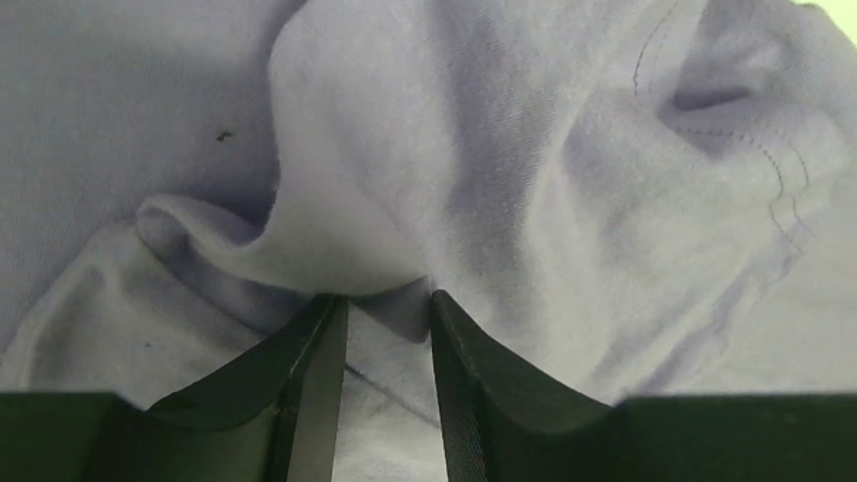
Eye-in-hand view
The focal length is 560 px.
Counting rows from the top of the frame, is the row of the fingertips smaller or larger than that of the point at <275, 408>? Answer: The row number is smaller for the fingertips.
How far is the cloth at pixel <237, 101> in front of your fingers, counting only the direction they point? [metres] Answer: In the pointing direction, the distance still to close between the jaws and the cloth at pixel <237, 101> is 0.016 m.
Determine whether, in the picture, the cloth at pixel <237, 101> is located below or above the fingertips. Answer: The cloth at pixel <237, 101> appears above the fingertips in the picture.
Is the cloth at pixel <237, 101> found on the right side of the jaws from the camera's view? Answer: No
